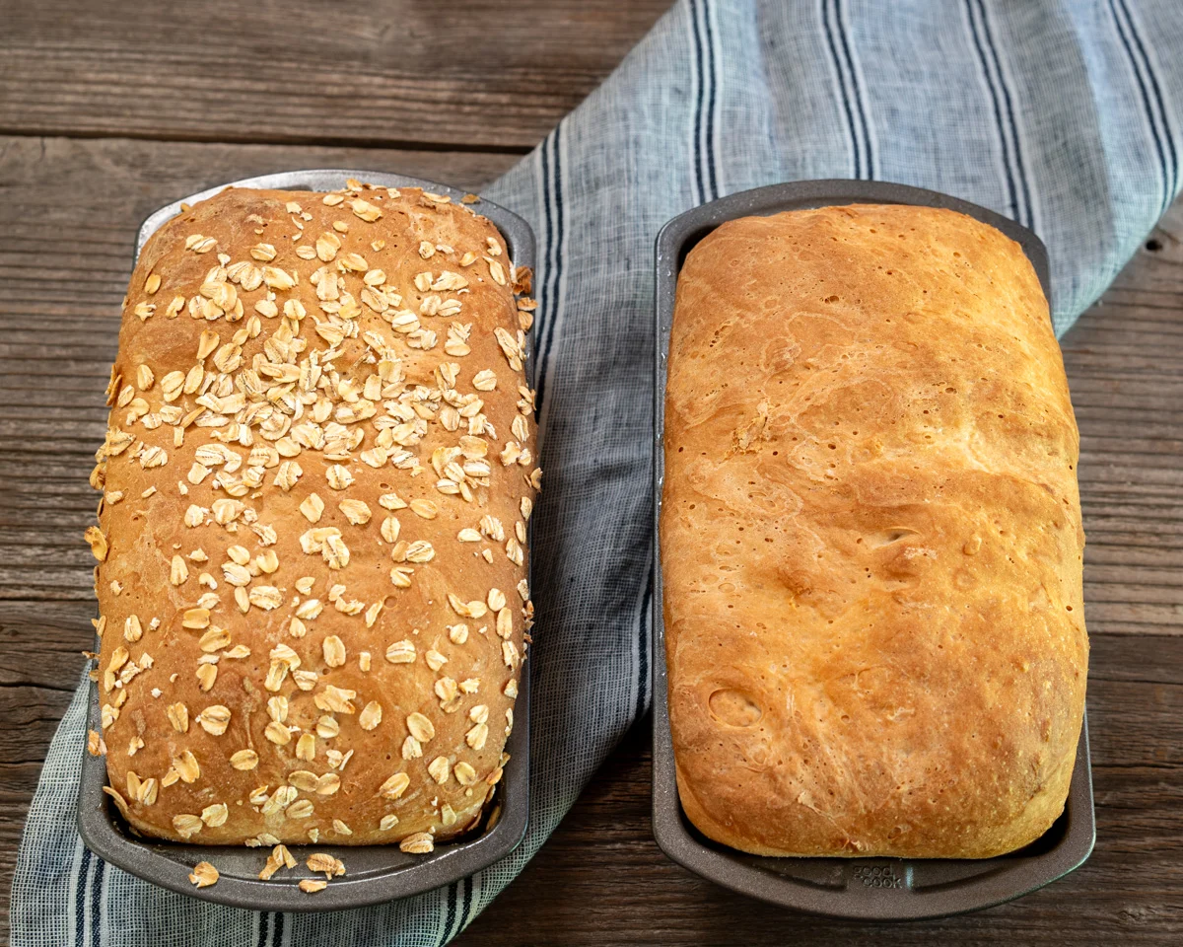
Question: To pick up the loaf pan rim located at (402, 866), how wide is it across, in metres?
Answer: ~0.134 m

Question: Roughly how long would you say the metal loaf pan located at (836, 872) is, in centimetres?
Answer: ~23.2 cm

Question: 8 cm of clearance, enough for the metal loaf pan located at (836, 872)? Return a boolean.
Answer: False

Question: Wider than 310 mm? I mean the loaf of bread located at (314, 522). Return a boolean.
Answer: False

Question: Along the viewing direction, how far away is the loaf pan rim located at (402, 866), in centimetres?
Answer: ~52.6 cm

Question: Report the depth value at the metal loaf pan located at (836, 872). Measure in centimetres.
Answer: ~53.1 cm

